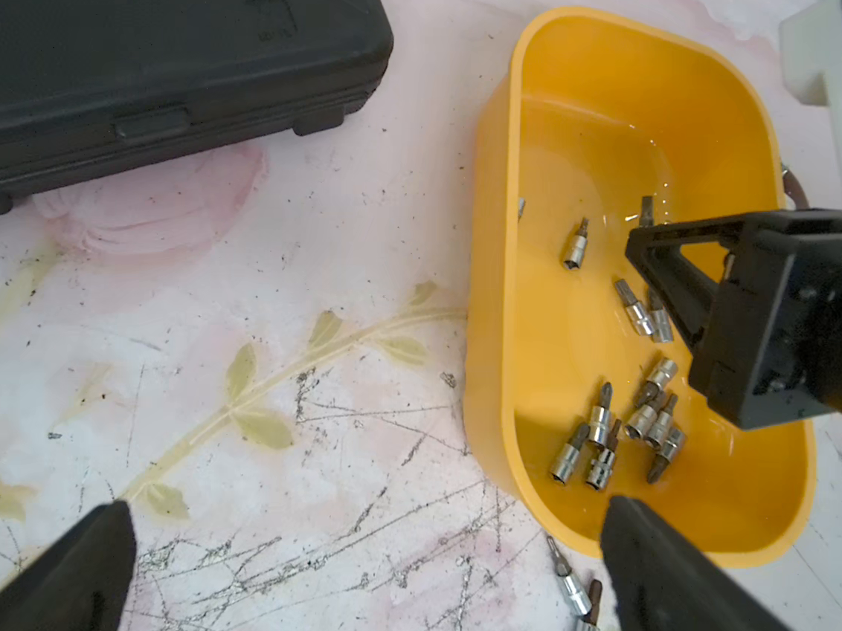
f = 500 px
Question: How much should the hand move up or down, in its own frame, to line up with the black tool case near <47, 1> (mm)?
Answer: Up 80 millimeters.

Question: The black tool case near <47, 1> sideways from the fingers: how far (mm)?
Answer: Left 122 millimeters.

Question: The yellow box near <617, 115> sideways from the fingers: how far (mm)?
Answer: Right 162 millimeters.

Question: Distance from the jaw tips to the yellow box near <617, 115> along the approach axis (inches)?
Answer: 10.4 inches.

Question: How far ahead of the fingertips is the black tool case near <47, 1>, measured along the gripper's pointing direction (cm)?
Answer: 14.8 centimeters.

